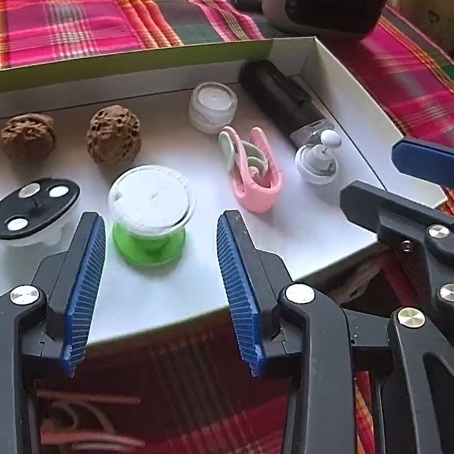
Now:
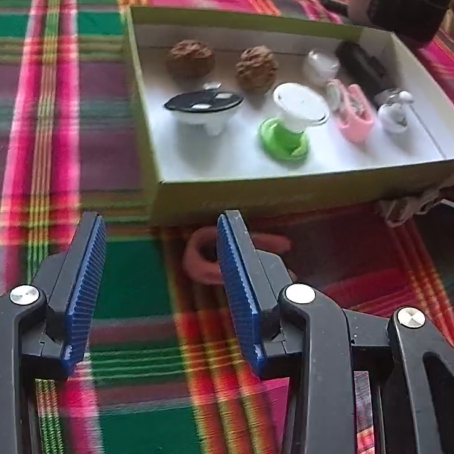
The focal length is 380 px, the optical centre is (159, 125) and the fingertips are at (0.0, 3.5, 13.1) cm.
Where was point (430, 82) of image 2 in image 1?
[365, 97]
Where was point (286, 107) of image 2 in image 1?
[126, 214]
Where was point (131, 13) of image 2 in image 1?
out of view
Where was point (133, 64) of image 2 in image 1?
out of view
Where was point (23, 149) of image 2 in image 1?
out of view
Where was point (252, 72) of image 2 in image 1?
[101, 147]
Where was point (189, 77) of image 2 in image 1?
[26, 162]
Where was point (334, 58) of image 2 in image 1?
[232, 91]
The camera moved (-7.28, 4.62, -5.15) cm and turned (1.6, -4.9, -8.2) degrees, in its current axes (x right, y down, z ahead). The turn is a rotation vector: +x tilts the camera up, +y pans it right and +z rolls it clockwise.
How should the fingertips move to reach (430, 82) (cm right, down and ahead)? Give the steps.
Match in image 1: (365, 97)
Lens distortion: too large to triangulate
Depth by eye ≈ 24.8 cm
Right of the camera ≈ 21.9 cm
Down from the camera ≈ -3.5 cm
Offset = (right, down, depth) − fingertips = (21.9, -3.5, 24.8) − (0.0, 3.5, 13.1) = (21.9, -7.0, 11.7) cm
Is that point where the fingertips would close? no
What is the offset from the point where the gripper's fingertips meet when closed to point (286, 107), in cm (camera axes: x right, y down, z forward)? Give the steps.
Match in image 1: (126, 214)
Lens distortion: small
With the camera's turn undone = (126, 214) rotated by (-1.6, 4.9, 8.2) degrees = (145, 221)
Shift in x = 145 − 286 = -141 px
Pixels from centre = 145 − 159 = -14 px
Depth = (focal length × move right − pixels from centre × move ahead) / shift = (380 × (-7.28) − (-14) × (-5.15)) / (-141) = (-2766.4 − 72.1) / (-141) = -2838.5 / (-141) = 20.1 cm
Right of the camera ≈ 7.0 cm
Down from the camera ≈ -1.0 cm
Offset = (right, down, depth) − fingertips = (7.0, -1.0, 20.1) − (0.0, 3.5, 13.1) = (7.0, -4.5, 7.0) cm
Is that point where the fingertips would close? no
